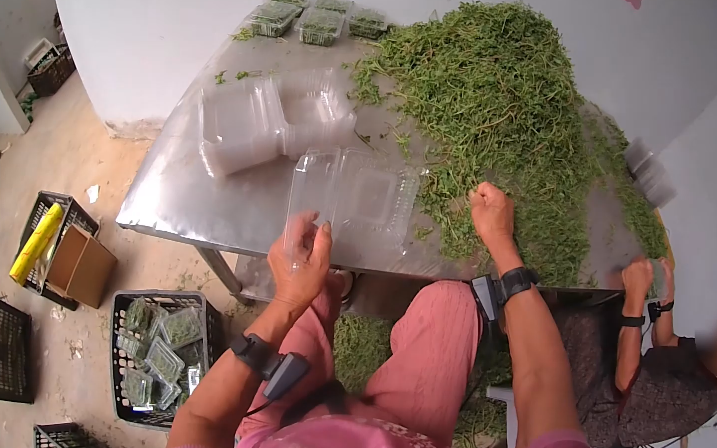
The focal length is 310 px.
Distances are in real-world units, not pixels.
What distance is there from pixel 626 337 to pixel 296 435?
72.6cm

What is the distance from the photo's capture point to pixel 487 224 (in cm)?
44.1

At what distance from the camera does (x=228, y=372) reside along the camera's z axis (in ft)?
1.009

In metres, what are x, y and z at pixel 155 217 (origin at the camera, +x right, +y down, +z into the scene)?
(-0.318, -0.009, 0.402)

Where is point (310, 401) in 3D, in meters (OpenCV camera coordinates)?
(-0.079, 0.286, 0.430)

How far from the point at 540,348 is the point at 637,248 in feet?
2.191

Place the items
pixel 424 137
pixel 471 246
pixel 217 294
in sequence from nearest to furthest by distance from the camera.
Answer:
pixel 471 246
pixel 424 137
pixel 217 294

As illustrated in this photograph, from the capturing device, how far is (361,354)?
1091 mm

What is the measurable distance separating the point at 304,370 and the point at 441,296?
22.0 cm

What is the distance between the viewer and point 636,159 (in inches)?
28.53

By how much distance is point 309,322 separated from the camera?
532 millimetres

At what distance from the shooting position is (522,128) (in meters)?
0.553

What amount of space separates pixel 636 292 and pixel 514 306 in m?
0.445

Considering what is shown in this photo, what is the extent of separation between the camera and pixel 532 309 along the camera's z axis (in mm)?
354

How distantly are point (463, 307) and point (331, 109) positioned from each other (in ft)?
1.221

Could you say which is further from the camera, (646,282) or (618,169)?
(618,169)

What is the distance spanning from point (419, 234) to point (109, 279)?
54.11 inches

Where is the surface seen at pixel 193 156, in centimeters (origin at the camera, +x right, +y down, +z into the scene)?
(-28.2, -11.4, 45.8)

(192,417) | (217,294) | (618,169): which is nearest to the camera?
(192,417)

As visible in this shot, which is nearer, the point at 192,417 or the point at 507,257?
the point at 192,417

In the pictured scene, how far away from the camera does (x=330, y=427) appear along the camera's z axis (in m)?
0.316

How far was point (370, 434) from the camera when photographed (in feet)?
0.952

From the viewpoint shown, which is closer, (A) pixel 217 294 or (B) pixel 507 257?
(B) pixel 507 257
